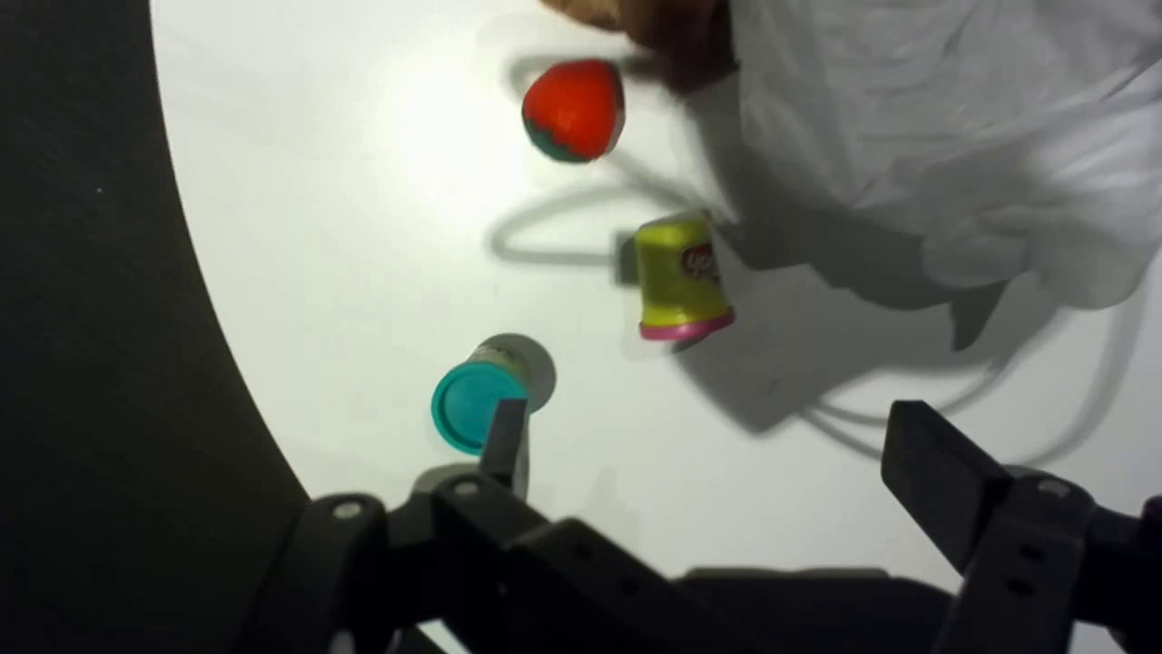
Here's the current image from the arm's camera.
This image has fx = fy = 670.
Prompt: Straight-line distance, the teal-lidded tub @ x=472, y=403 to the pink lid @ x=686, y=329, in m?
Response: Roughly 0.115 meters

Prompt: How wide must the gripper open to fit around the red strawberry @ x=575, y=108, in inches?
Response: Roughly 2.0 inches

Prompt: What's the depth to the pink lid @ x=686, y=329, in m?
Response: Roughly 0.330 meters

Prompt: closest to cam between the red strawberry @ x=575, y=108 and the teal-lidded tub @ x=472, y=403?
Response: The red strawberry

